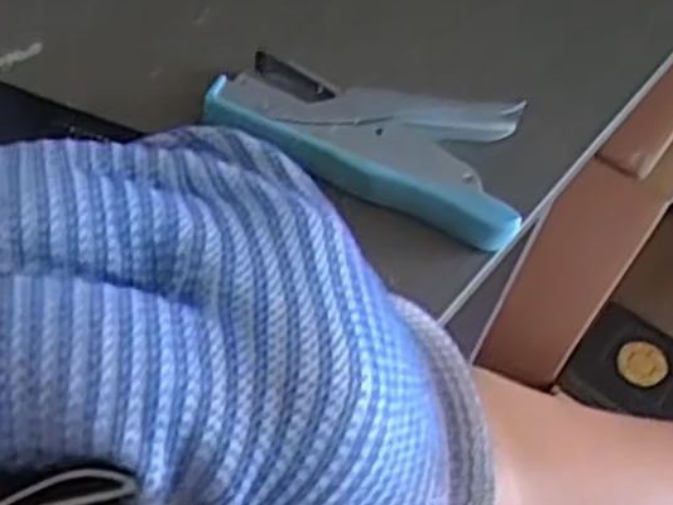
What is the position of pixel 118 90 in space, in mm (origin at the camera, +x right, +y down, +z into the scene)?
(-107, -79, 473)

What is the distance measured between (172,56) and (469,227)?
17.2 centimetres

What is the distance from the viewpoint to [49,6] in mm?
500

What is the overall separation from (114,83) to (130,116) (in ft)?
0.08

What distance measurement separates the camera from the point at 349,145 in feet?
1.46

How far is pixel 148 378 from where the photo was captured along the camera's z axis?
10.5 centimetres

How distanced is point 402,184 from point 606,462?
0.797 ft

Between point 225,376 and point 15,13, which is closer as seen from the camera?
point 225,376

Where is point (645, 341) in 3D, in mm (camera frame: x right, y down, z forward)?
(354, 102, 1127)

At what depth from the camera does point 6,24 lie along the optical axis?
492 mm

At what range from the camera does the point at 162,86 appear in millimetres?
473

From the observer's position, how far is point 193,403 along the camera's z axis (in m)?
0.11

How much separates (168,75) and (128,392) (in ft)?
1.28

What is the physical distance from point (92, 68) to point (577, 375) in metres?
0.79

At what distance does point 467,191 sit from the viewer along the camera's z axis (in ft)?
1.42

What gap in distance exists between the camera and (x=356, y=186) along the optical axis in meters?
0.44

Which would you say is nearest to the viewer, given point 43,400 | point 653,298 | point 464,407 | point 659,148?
point 43,400

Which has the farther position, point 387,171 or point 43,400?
point 387,171

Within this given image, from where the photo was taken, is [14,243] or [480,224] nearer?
[14,243]

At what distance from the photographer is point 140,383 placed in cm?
10.4

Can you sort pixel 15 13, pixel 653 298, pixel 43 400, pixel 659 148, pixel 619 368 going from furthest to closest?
pixel 653 298, pixel 619 368, pixel 659 148, pixel 15 13, pixel 43 400

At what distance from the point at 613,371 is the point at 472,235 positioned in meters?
0.73

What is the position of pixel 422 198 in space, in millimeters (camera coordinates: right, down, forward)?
(38, -24, 435)
